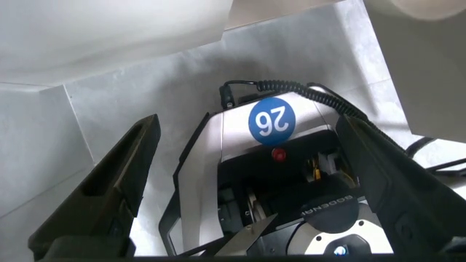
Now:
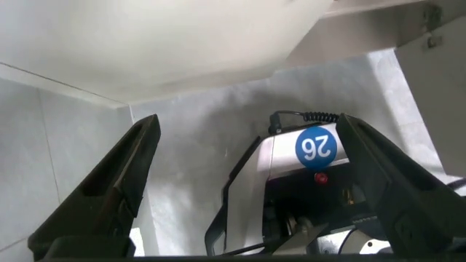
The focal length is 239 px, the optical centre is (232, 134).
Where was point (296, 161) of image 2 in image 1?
[251, 138]
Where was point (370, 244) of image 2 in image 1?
[319, 239]
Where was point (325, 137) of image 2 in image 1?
[282, 108]
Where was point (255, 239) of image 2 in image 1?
[211, 225]
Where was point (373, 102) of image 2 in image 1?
[342, 60]
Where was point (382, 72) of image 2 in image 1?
[351, 24]
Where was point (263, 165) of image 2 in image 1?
[214, 146]
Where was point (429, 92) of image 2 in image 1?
[399, 46]
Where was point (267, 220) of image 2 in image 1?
[225, 204]
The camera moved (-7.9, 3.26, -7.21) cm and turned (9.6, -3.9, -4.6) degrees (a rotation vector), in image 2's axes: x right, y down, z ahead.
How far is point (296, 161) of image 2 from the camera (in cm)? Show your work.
Same point in image 1: (251, 138)
Lens distortion: small
With the camera's turn undone = (251, 138) rotated by (-9.6, 3.9, 4.6) degrees = (266, 181)
Disparity in x = 266 − 296 = -30 px
Pixels from centre = 266 − 232 = 34 px
Depth = (focal length × move right − pixels from centre × move ahead) ÷ disparity = (239 × (-7.9) − 34 × (-7.21)) ÷ (-30) = (-1888.1 − (-245.14)) ÷ (-30) = -1642.96 ÷ (-30) = 54.8 cm
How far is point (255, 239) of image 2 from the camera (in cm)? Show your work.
Same point in image 1: (211, 225)
Lens distortion: small
With the camera's turn undone = (211, 225) rotated by (-9.6, 3.9, 4.6) degrees = (217, 272)
Disparity in x = 217 − 255 = -38 px
Pixels from centre = 217 − 232 = -15 px
Depth = (focal length × move right − pixels from centre × move ahead) ÷ disparity = (239 × (-7.9) − (-15) × (-7.21)) ÷ (-38) = (-1888.1 − 108.15) ÷ (-38) = -1996.25 ÷ (-38) = 52.5 cm
